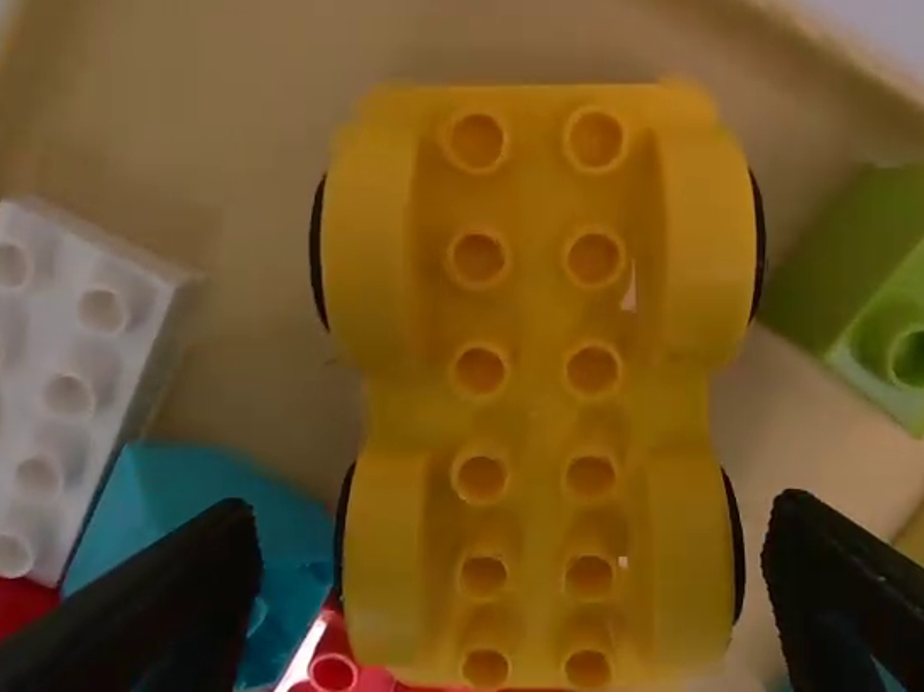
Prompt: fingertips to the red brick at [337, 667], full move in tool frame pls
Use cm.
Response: In the end effector's own frame, reaching the red brick at [337, 667] takes a move of 3.3cm left, 4.5cm down and 1.0cm forward.

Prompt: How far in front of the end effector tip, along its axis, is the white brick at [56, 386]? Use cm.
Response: Close to 2.3cm.

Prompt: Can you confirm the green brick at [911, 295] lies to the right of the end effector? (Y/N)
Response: Y.

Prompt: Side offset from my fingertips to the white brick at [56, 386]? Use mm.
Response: 78mm left to line up with the white brick at [56, 386].

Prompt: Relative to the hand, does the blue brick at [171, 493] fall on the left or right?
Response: The blue brick at [171, 493]? left.

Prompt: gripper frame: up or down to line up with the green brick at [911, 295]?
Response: For pointing at the green brick at [911, 295], the required vertical shift in the gripper frame is up.

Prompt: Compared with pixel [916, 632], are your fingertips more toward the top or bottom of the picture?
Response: The fingertips are nearer the top of the picture than pixel [916, 632].

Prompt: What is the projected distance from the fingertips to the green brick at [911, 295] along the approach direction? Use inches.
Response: About 0.5in.

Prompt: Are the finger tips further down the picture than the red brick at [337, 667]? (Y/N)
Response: N.

